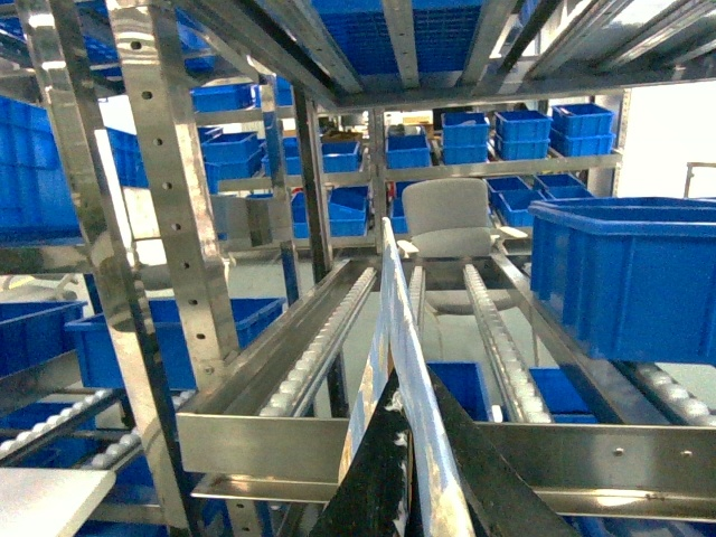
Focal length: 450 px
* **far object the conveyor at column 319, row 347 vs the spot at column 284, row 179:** The spot at column 284, row 179
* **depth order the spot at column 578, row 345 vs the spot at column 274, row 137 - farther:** The spot at column 274, row 137
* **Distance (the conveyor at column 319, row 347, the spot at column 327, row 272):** 44.2 cm
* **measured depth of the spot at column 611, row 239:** 52.4 cm
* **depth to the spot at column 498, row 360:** 66.8 cm
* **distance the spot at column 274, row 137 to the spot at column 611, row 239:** 82.3 cm
